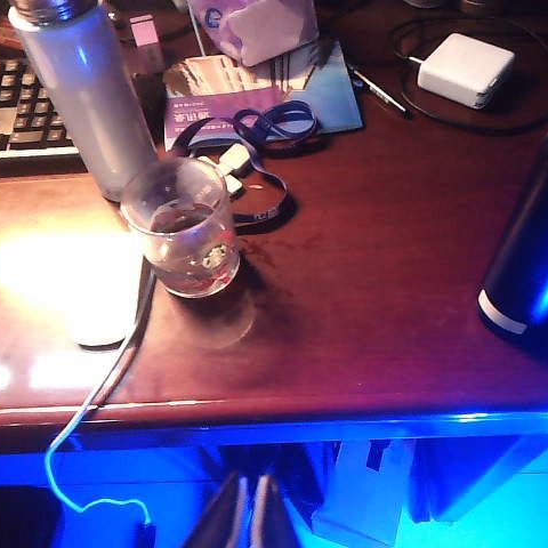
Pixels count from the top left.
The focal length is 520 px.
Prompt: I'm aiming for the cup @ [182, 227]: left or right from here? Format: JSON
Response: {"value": "left"}

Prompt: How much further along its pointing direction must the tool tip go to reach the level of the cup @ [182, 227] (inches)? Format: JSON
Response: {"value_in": 11.9}

